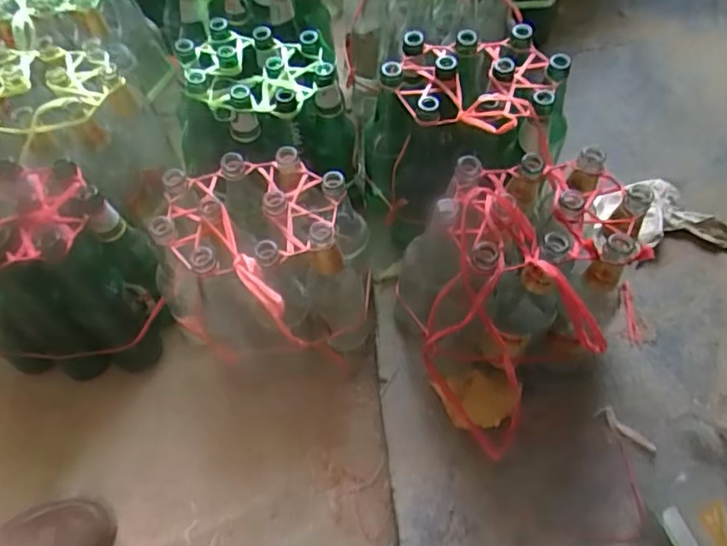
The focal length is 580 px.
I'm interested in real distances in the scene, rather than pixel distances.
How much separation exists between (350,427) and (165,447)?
0.249 meters

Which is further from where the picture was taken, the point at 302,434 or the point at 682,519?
the point at 302,434

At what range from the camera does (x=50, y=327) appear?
2.405ft

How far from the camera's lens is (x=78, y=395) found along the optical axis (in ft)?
2.699

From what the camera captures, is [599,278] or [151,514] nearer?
[599,278]

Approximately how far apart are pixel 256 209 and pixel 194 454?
1.106 feet

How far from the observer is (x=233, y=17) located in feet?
2.878

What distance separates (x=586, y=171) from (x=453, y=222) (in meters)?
0.158

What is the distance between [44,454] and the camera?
79.7cm

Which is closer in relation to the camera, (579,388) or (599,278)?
(599,278)

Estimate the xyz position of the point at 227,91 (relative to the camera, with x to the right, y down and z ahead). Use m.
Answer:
(-0.176, -0.233, 0.752)

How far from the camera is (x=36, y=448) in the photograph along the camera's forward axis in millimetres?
799

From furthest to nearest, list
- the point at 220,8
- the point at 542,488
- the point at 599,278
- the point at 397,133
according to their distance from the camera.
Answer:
the point at 220,8 → the point at 397,133 → the point at 542,488 → the point at 599,278

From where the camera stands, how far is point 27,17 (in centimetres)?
86.2

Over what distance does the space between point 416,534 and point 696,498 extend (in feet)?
1.046

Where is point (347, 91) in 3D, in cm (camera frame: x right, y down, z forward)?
(-2.9, -33.3, 106.8)

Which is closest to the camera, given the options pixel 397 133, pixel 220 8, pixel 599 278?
pixel 599 278

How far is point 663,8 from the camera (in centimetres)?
110.6

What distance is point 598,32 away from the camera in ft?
3.609

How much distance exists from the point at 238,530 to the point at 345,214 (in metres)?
0.421

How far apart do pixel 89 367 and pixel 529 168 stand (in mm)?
631

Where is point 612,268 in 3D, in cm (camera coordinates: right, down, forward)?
(25.3, -0.5, 59.3)

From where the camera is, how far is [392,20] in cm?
92.8
